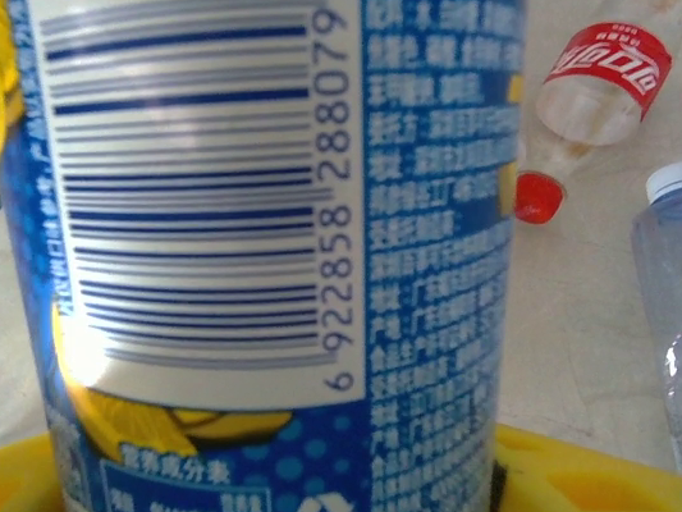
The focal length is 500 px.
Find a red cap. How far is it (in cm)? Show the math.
Pixel: (540, 193)
Edge pixels: (540, 173), (540, 223)
Size in the image = 223 - 173 = 50 px
Real size ≈ 3.0 cm
Depth = focal length * real size / size in the image = 500 * 3.0 / 50 = 30.0 cm
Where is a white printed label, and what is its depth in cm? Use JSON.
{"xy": [201, 85], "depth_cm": 4.6}
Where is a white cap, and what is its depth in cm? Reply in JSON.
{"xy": [671, 178], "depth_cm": 26.7}
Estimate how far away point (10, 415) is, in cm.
44.2
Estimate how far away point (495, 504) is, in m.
0.074
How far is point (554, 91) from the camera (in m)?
0.316
